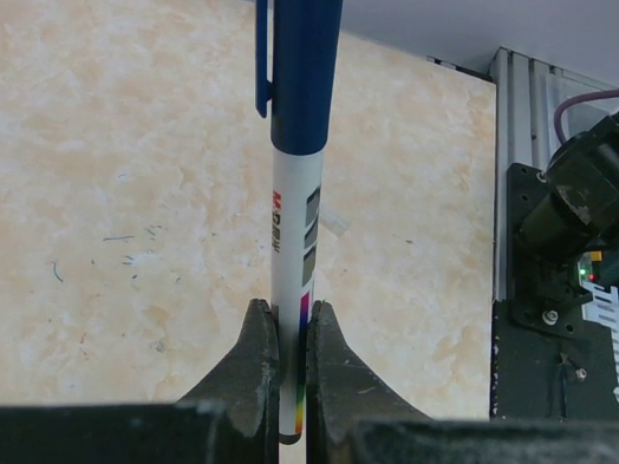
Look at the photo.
closest between the surface at (148, 151) and the thin white pen seen at (295, 237)	the thin white pen seen at (295, 237)
the dark blue cap seen at (305, 48) observed depth	8.3 cm
the surface at (480, 206) distance to camera	53.4 cm
range to the surface at (225, 374)	9.0 cm
